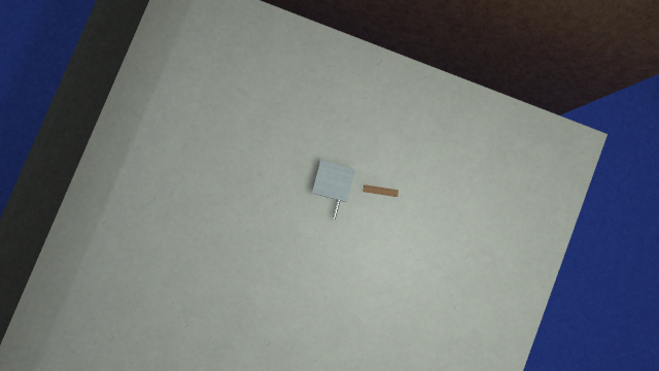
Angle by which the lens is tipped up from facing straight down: 4 deg
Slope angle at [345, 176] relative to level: 0 deg
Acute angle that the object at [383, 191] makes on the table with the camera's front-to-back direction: 81 deg
